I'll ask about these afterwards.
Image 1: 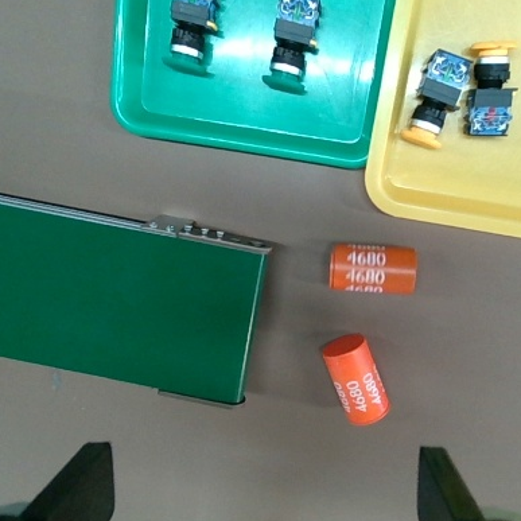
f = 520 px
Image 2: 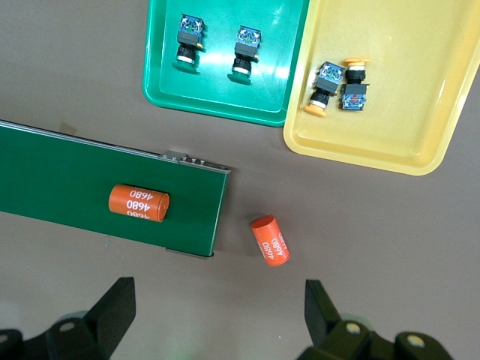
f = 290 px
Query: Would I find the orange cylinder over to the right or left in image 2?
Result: left
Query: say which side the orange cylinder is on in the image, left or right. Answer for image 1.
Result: right
